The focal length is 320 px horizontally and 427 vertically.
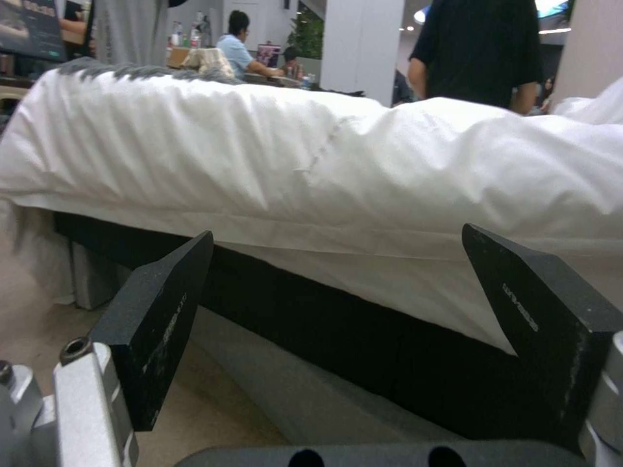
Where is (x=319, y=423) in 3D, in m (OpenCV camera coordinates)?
(0.014, 0.264, 0.584)

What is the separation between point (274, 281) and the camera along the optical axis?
0.56 meters

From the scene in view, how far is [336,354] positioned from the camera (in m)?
0.53

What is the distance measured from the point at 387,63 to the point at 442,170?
2.71 metres

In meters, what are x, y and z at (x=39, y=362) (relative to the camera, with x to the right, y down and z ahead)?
(-0.611, 0.217, 0.705)

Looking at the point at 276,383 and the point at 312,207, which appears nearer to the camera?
the point at 312,207

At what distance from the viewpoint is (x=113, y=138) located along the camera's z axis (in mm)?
586

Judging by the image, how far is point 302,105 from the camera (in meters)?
0.45

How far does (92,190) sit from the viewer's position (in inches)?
24.51

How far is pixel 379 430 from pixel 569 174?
37.3cm

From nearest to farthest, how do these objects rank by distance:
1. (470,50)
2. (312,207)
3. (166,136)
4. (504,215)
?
1. (504,215)
2. (312,207)
3. (166,136)
4. (470,50)

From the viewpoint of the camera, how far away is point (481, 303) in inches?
15.46

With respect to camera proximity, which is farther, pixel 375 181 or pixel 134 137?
pixel 134 137

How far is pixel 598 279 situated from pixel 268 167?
0.39 m

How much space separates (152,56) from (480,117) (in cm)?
137.7

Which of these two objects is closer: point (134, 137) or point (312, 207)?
point (312, 207)

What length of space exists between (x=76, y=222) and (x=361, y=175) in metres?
0.76

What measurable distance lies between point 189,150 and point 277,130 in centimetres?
16.1

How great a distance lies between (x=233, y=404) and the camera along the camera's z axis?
27.79 inches

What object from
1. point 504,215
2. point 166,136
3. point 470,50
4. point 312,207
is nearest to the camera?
point 504,215

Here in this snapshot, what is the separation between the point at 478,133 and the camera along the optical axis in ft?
1.18

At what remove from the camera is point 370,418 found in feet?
1.68

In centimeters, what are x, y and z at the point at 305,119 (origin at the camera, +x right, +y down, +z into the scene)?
(-0.8, -12.0, 44.2)
